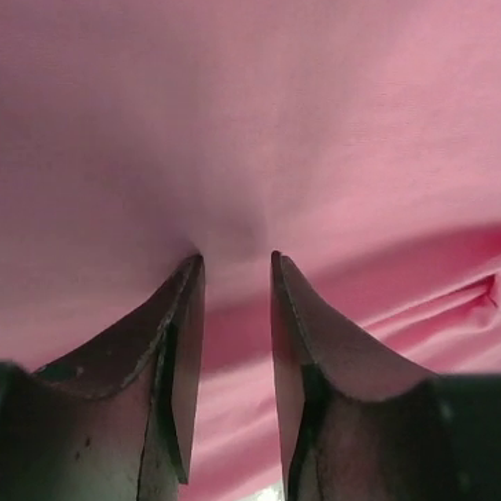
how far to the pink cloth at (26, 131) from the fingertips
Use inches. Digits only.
2.6
